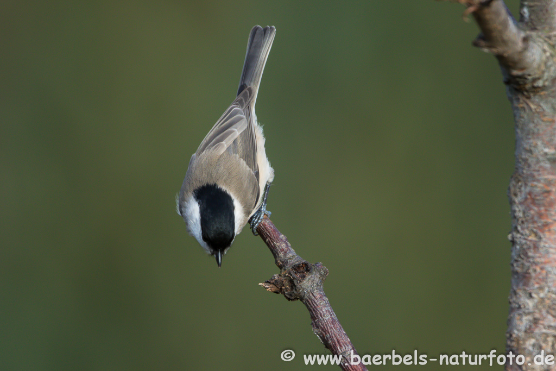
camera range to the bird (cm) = 27.1
